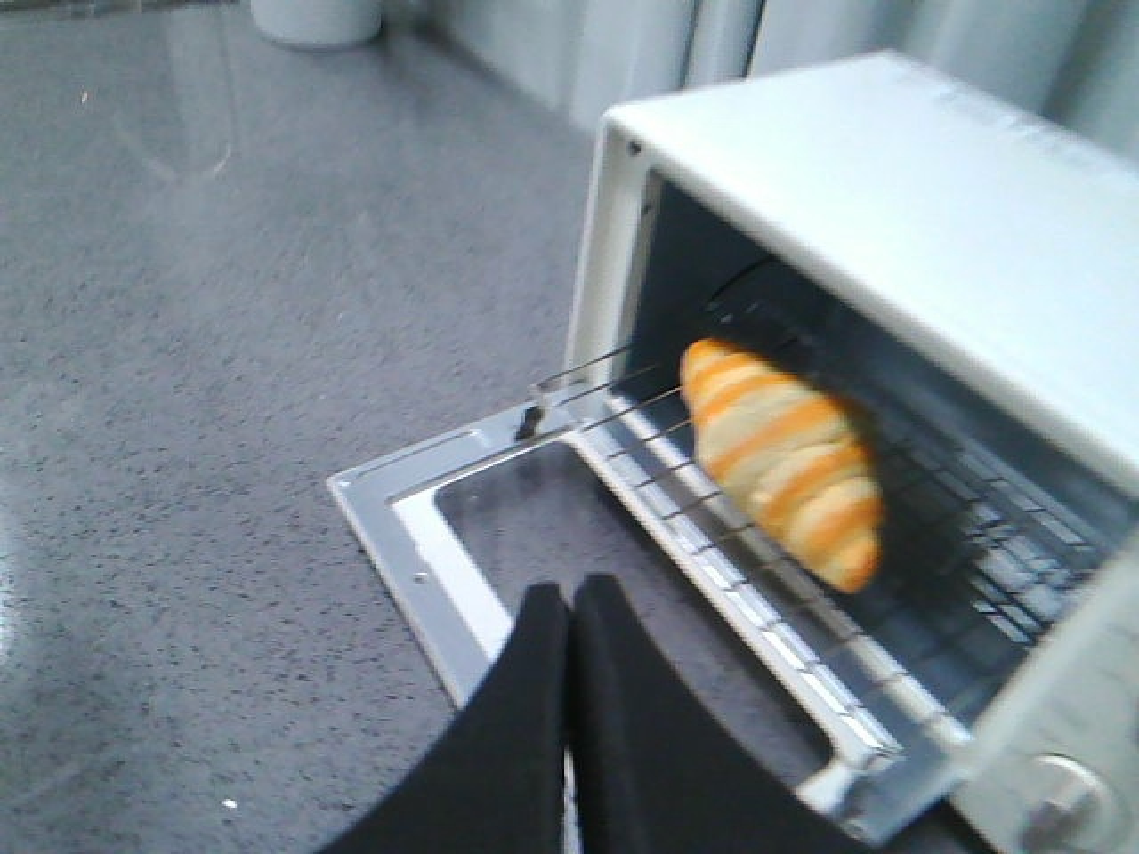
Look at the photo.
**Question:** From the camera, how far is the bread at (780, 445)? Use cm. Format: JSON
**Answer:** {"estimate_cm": 38}

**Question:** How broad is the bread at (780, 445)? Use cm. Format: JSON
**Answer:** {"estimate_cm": 6}

